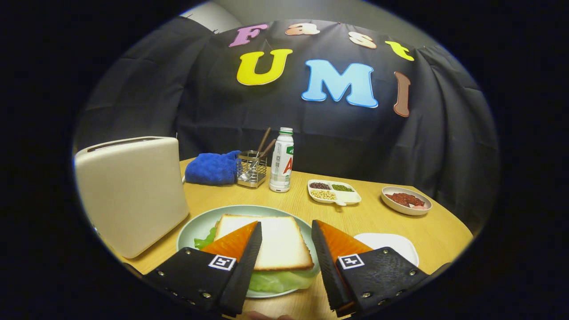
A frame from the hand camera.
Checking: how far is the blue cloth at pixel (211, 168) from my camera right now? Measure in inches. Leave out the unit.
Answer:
15.2
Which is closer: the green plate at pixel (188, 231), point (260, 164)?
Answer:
green plate at pixel (188, 231)
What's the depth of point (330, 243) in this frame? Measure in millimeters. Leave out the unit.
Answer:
93
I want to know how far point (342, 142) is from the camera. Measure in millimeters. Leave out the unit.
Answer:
629
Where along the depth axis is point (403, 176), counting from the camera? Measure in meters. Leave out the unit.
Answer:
0.602
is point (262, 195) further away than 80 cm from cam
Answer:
Nope.
